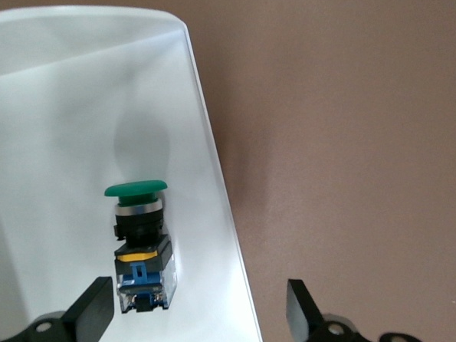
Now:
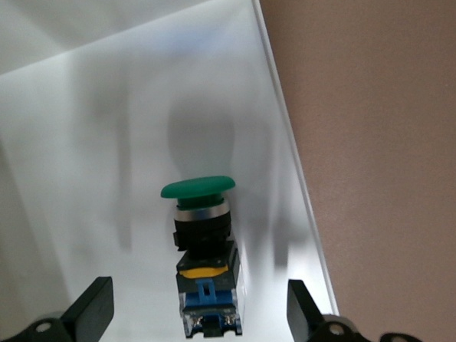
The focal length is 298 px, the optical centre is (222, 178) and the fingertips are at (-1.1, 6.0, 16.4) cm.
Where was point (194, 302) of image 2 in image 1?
[129, 282]
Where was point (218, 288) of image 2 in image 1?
[149, 270]
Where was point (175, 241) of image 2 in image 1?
[115, 232]
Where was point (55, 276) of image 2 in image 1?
[7, 266]
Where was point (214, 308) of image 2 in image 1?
[145, 287]
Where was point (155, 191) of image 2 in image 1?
[100, 190]
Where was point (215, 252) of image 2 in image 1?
[149, 242]
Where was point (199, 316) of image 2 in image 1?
[133, 294]
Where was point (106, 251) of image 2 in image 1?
[55, 241]
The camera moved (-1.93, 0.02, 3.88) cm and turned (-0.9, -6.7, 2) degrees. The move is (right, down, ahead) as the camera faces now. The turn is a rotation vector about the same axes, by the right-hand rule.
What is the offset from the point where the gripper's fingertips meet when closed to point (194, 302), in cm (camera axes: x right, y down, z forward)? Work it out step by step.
Match in image 1: (129, 282)
Lens distortion: small
Without the rotation = (129, 282) rotated by (0.9, 6.7, -2) degrees = (170, 276)
Disparity in y = 276 − 302 = -26 px
Pixels from centre = 276 − 178 = 98 px
Depth = (focal length × move down − pixels from centre × move ahead) ÷ disparity = (298 × 0.02 − 98 × 3.88) ÷ (-26) = (5.96 − 380.24) ÷ (-26) = -374.28 ÷ (-26) = 14.4 cm
Right of the camera = (x − centre x) × depth ÷ focal length = (194 − 222) × 14.4 ÷ 298 = -1.4 cm
Down from the camera = (y − centre y) × depth ÷ focal length = (302 − 178) × 14.4 ÷ 298 = 6.0 cm
From the fingertips = (right, down, depth) − fingertips = (-1.4, 6.0, 14.4) − (-1.1, 6.0, 16.4) = (-0.3, 0.0, -2.0) cm
If I closed now, would that point be between the fingertips? yes
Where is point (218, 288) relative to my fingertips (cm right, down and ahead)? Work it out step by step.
Match in image 1: (149, 270)
Lens distortion: small
Without the rotation = (149, 270) rotated by (0.9, 6.7, -2) degrees = (188, 265)
Disparity in x = 188 − 218 = -30 px
Pixels from centre = 188 − 222 = -34 px
Depth = (focal length × move right − pixels from centre × move ahead) ÷ disparity = (298 × (-1.93) − (-34) × 3.88) ÷ (-30) = (-575.14 − (-131.92)) ÷ (-30) = -443.22 ÷ (-30) = 14.8 cm
Right of the camera = (x − centre x) × depth ÷ focal length = (218 − 222) × 14.8 ÷ 298 = -0.2 cm
Down from the camera = (y − centre y) × depth ÷ focal length = (288 − 178) × 14.8 ÷ 298 = 5.5 cm
From the fingertips = (right, down, depth) − fingertips = (-0.2, 5.5, 14.8) − (-1.1, 6.0, 16.4) = (0.9, -0.5, -1.6) cm
If I closed now, would that point be between the fingertips? yes
